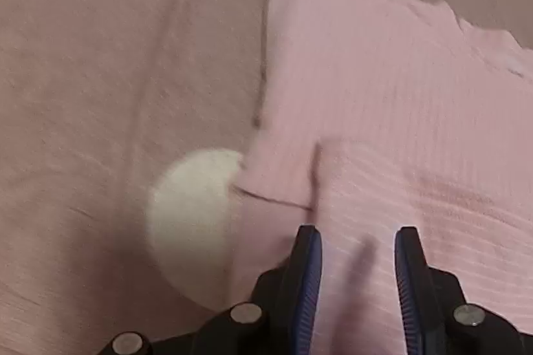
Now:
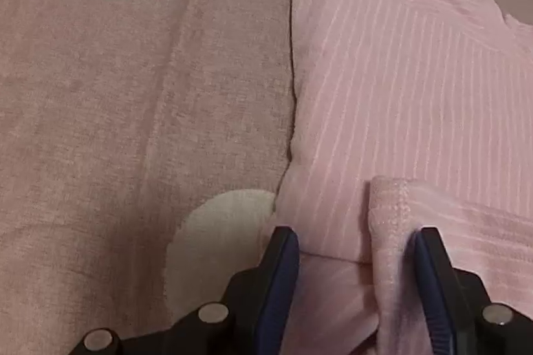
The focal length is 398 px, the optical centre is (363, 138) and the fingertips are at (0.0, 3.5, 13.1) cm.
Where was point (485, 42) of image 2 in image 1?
[436, 41]
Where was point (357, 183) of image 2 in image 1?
[309, 145]
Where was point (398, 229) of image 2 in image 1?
[340, 178]
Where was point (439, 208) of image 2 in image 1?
[380, 167]
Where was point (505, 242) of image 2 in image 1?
[438, 201]
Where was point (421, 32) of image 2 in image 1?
[378, 30]
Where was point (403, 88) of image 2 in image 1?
[358, 75]
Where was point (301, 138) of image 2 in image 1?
[266, 110]
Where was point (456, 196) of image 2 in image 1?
[397, 161]
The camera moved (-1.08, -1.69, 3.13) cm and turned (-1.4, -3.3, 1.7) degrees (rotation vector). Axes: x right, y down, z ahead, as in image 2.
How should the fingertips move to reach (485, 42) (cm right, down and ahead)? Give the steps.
In image 1: (436, 41)
Lens distortion: too large to triangulate
Depth ≈ 23.8 cm
Right of the camera ≈ 7.7 cm
Down from the camera ≈ -6.1 cm
From the fingertips = (right, down, depth) - fingertips = (7.7, -6.1, 23.8) - (0.0, 3.5, 13.1) = (7.7, -9.6, 10.7) cm
Would the fingertips close on that exact spot? no
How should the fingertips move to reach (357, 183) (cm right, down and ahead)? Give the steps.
In image 1: (309, 145)
Lens distortion: small
Without the rotation = (309, 145) rotated by (1.4, 3.3, -1.7) degrees = (332, 137)
Shift in y = 137 - 183 = -46 px
Pixels from centre = 137 - 138 = -1 px
Depth = (focal length * move down - pixels from centre * move ahead) / shift = (398 * (-1.69) - (-1) * 3.13) / (-46) = (-672.62 - (-3.13)) / (-46) = -669.49 / (-46) = 14.6 cm
Right of the camera = (x - centre x) * depth / focal length = (357 - 363) * 14.6 / 398 = -0.2 cm
Down from the camera = (y - centre y) * depth / focal length = (183 - 138) * 14.6 / 398 = 1.7 cm
From the fingertips = (right, down, depth) - fingertips = (-0.2, 1.7, 14.6) - (0.0, 3.5, 13.1) = (-0.2, -1.8, 1.5) cm
Would the fingertips close on that exact spot? no
